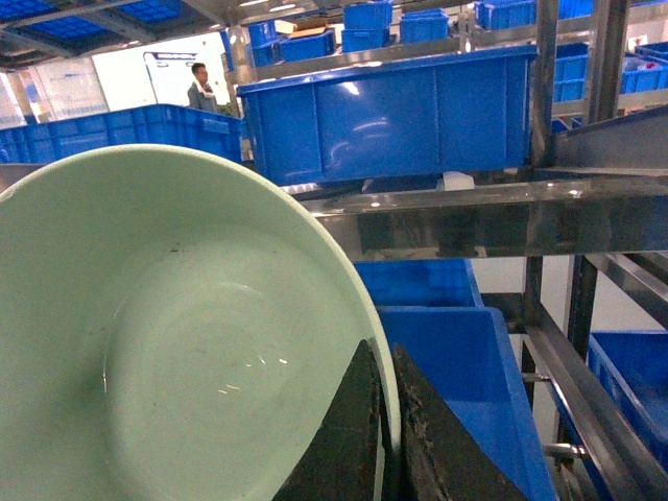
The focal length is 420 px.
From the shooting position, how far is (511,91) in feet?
2.074

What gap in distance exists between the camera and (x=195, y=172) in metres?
0.092

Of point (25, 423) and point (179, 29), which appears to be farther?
point (179, 29)

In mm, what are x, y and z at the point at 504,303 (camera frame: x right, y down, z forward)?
(426, 111, 1088)

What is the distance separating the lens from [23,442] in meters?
0.119

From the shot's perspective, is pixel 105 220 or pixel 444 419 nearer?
pixel 444 419

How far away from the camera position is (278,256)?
11.8 centimetres

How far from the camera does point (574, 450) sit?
2.186ft

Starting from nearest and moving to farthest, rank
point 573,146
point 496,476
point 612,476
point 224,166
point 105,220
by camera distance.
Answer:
point 496,476 < point 224,166 < point 105,220 < point 612,476 < point 573,146

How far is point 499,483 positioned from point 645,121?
566 mm

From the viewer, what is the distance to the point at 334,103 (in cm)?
68.6

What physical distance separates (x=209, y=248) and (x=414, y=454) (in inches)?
3.31

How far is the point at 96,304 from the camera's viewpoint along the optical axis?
0.432 feet

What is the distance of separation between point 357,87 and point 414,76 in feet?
0.301

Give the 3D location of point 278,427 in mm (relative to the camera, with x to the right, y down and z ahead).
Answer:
(-18, 49, 122)

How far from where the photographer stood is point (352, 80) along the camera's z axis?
0.670 metres

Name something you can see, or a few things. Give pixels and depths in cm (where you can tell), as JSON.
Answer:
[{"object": "blue crate", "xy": [386, 116], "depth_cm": 68.1}, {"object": "steel rack rail", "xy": [491, 214]}, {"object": "person", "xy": [199, 88]}, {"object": "green bowl", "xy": [158, 334], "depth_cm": 13.3}]

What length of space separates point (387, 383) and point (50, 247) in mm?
97
